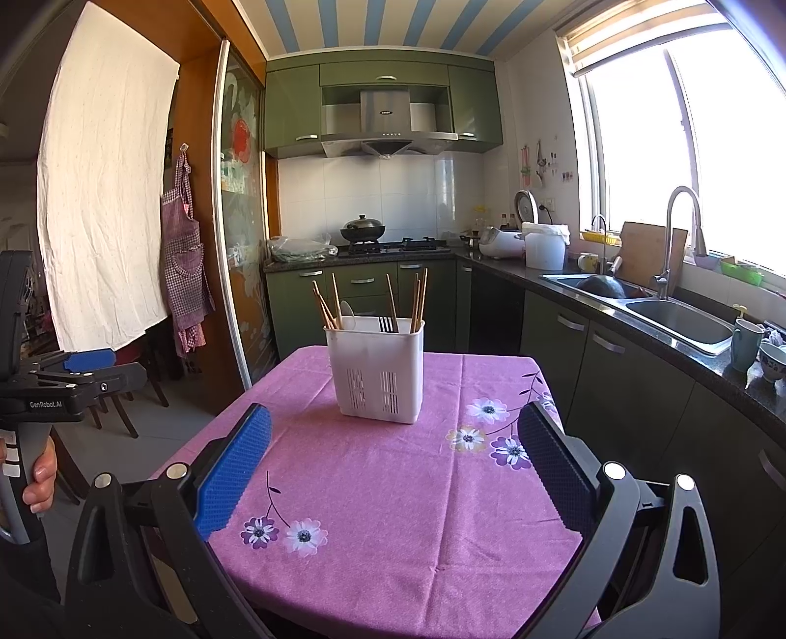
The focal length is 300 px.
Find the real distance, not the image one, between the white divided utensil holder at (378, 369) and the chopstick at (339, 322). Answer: I get 10.2cm.
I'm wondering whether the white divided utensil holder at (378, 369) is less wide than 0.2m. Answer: yes
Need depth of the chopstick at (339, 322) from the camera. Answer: That's 48.1cm.
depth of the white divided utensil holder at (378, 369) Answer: Close to 43.9cm.
